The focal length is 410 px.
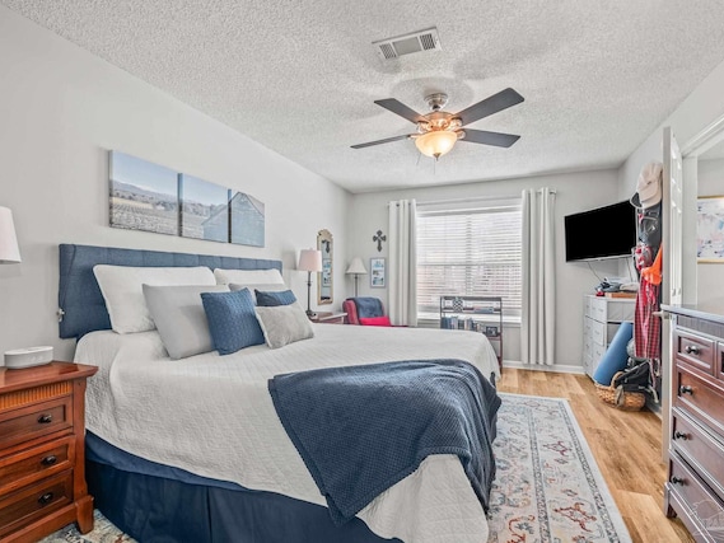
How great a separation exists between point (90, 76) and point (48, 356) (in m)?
1.63

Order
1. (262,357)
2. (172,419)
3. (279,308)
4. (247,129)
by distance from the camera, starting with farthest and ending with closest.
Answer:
(247,129) > (279,308) > (262,357) > (172,419)

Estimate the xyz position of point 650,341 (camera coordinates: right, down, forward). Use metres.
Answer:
(2.25, 0.55, 3.23)

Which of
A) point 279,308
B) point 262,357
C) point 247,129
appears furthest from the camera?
point 247,129

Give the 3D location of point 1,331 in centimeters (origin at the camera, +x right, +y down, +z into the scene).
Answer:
(-177, 29, 196)

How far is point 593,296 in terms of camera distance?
455 centimetres

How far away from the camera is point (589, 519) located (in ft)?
6.57

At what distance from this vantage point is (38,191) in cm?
212

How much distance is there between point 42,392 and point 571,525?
244 centimetres

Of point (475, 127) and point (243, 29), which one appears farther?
point (475, 127)

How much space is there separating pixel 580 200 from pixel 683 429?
3.84 meters

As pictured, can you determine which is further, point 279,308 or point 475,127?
point 475,127

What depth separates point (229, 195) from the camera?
3.49 meters

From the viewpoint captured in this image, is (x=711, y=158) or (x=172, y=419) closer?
(x=172, y=419)

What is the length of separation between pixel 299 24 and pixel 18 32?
1.42 m

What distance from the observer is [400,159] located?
449 cm

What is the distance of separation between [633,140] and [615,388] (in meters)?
2.33

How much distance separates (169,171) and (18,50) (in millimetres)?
1007

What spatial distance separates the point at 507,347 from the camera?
545 cm

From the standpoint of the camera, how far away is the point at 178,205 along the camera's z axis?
117 inches

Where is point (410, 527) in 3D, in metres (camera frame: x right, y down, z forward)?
(0.16, 0.84, 1.34)

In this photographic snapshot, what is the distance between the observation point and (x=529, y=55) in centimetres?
243

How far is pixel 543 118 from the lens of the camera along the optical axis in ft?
11.1
